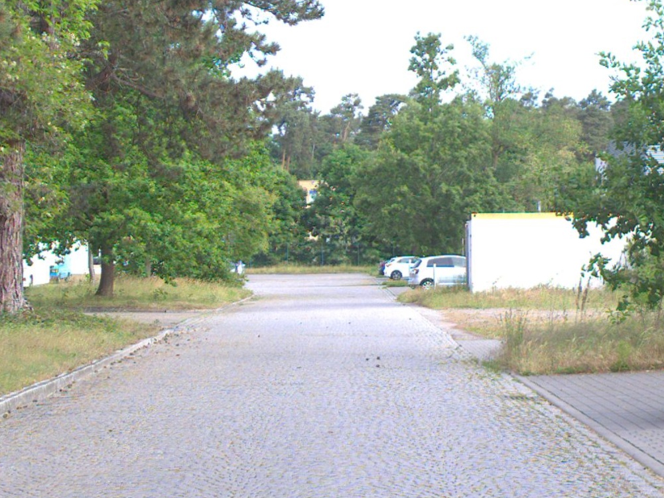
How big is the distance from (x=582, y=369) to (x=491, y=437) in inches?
448

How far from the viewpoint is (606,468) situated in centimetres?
1778

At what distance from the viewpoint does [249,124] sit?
4836 centimetres

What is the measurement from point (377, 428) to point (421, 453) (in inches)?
102

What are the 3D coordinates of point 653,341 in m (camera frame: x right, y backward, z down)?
(4.70, -33.18, 1.33)

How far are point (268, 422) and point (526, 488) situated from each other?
5.96m

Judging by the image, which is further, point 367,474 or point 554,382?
point 554,382

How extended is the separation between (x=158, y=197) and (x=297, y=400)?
144ft

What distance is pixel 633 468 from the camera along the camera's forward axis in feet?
58.5

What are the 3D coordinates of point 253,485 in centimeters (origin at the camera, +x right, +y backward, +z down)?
(-54, -1551, 160)

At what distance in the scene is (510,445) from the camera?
63.0 feet

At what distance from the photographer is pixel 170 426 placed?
69.2ft

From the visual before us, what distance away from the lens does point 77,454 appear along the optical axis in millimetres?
18381

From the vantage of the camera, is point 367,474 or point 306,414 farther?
point 306,414

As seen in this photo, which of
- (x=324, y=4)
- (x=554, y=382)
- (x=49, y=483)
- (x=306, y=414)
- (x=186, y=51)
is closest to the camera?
(x=49, y=483)

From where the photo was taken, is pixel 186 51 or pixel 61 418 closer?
pixel 61 418

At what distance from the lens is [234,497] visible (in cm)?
1476

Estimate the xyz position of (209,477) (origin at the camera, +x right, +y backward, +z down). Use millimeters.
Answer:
(-862, -15953, 1594)

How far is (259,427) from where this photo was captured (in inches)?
824

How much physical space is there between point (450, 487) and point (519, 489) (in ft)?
1.56

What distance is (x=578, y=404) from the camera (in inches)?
1011

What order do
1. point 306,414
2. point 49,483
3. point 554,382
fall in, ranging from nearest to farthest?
point 49,483 < point 306,414 < point 554,382

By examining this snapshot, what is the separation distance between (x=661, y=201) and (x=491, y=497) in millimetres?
17683
